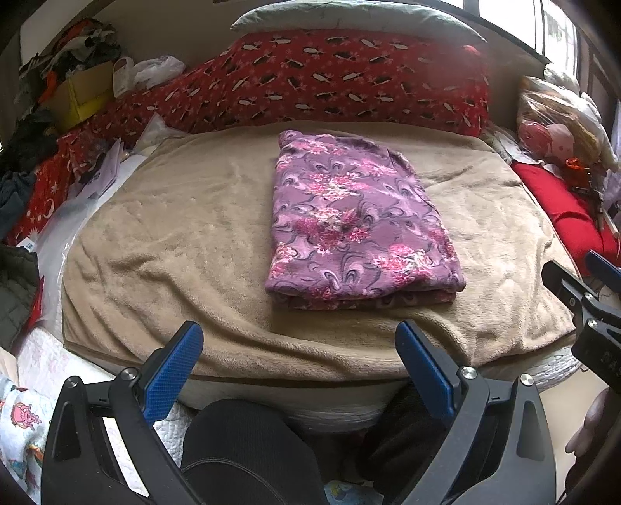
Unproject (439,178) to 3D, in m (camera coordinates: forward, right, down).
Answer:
(0.375, 0.257, -0.145)

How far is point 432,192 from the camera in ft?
1.145

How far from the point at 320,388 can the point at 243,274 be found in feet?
0.499

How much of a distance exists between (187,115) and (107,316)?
639 mm

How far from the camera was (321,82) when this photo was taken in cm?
52.1

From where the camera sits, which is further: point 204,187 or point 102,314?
point 204,187

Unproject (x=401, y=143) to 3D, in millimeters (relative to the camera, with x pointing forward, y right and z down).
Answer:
(459, 224, -251)

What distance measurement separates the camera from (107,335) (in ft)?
0.770

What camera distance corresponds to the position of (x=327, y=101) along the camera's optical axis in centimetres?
56.1

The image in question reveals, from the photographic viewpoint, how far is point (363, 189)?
0.274 m

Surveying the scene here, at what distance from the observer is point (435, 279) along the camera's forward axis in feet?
0.698

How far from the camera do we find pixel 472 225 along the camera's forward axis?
11.95 inches

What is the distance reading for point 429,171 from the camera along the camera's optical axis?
1.264 ft

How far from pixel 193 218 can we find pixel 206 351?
20.2 centimetres

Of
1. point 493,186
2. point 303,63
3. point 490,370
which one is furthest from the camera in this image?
point 303,63

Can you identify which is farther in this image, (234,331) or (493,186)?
(493,186)

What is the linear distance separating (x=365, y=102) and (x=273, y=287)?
0.599 meters
